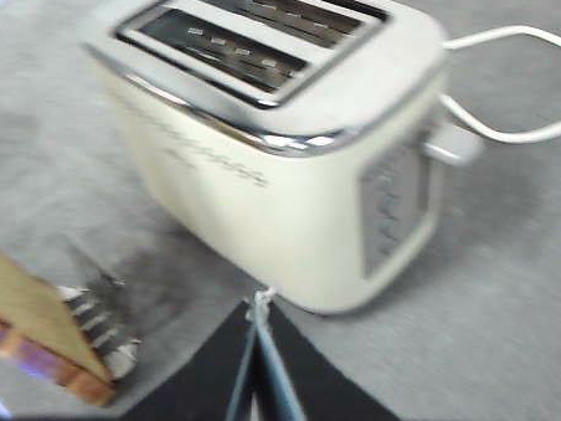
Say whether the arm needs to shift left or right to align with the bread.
left
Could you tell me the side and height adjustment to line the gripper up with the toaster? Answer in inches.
right 0.5 inches and up 0.1 inches
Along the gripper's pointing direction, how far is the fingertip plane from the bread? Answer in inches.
6.6 inches
